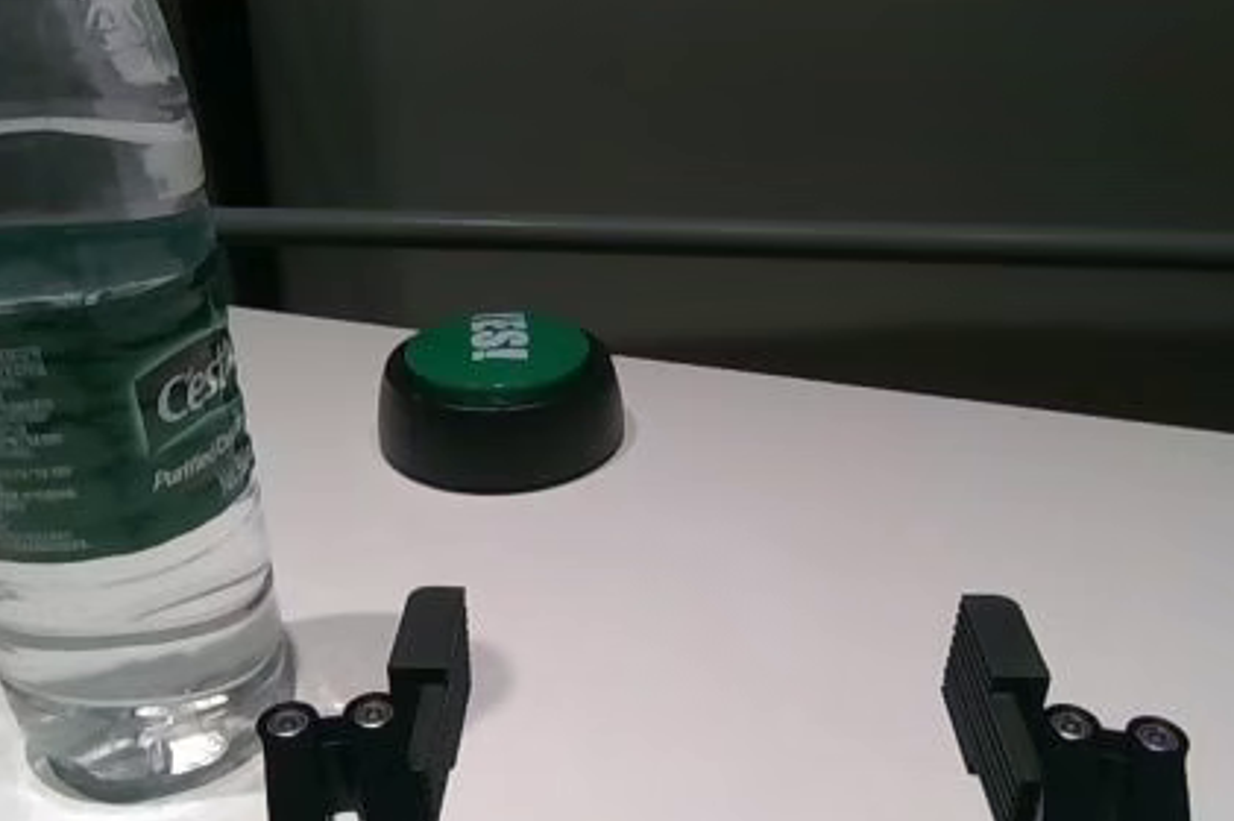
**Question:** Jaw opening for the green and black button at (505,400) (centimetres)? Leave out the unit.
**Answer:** 8.1

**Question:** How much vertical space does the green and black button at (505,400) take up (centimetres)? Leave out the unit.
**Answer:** 3.9

